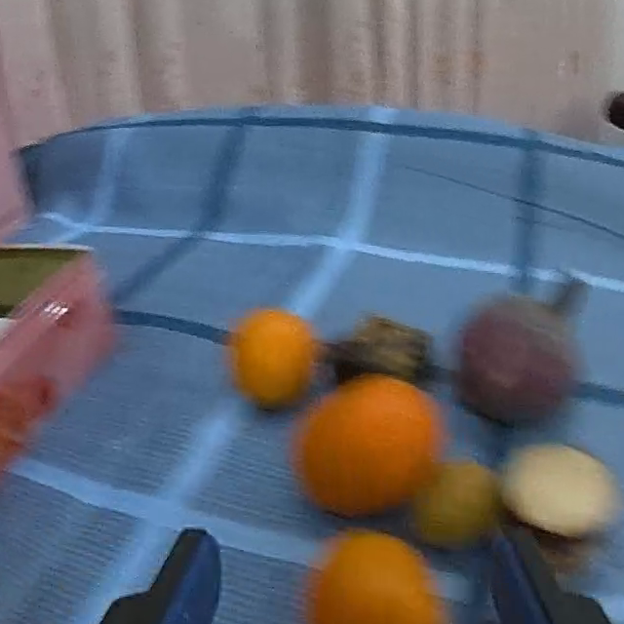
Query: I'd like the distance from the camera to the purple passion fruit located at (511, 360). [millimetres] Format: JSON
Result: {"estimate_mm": 203}
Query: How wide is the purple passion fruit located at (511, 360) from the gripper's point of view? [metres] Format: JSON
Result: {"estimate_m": 0.044}
